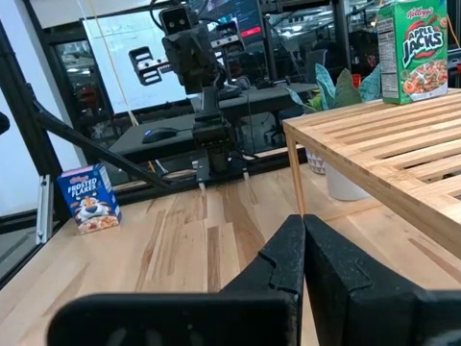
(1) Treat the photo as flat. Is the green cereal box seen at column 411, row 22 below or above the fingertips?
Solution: Above.
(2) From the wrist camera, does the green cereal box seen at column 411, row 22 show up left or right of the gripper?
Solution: Right.
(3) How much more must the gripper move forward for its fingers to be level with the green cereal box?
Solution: 325 millimetres.
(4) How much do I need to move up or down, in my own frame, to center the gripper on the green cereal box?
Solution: Up 95 millimetres.
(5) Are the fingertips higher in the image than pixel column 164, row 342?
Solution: Yes.
